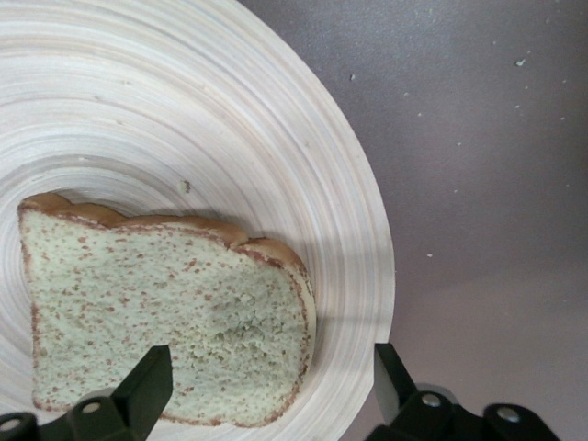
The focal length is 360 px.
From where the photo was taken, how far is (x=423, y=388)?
8.91 inches

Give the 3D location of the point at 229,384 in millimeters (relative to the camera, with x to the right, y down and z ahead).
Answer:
(-34, 82, 178)

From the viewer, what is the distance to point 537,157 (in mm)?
190

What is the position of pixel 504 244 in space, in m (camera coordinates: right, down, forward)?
(0.121, 0.013, 0.206)

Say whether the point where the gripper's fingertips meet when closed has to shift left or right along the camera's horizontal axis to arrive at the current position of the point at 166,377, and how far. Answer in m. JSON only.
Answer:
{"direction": "left", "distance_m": 0.042}

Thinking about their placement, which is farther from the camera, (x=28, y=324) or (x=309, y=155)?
(x=28, y=324)

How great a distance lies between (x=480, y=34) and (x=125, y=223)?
0.190m

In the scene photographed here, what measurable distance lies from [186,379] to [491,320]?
7.25 inches

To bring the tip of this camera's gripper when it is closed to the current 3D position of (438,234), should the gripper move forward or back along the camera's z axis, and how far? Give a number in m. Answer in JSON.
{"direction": "forward", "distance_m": 0.039}

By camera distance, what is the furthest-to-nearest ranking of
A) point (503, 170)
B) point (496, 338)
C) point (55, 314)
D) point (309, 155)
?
point (496, 338), point (503, 170), point (55, 314), point (309, 155)

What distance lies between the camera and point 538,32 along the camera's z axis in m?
0.171

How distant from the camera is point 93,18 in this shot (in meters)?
0.130

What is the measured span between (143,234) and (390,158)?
0.128 metres

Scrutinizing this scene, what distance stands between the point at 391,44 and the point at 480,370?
21.0 centimetres

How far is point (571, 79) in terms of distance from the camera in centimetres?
17.8

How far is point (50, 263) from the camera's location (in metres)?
0.159

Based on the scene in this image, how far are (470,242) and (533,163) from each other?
0.175 ft

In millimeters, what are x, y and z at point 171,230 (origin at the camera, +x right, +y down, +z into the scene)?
(-55, 4, 156)

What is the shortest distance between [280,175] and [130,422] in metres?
0.103

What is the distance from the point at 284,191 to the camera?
154 mm

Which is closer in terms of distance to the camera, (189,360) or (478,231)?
(189,360)

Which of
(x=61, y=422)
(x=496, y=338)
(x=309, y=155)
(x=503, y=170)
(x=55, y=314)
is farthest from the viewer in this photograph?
(x=496, y=338)

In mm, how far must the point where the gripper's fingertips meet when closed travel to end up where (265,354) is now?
10

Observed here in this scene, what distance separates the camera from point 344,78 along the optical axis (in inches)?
6.89

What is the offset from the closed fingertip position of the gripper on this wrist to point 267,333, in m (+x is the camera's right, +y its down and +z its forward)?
(-0.003, -0.007, 0.005)

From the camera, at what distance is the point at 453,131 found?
0.185 meters
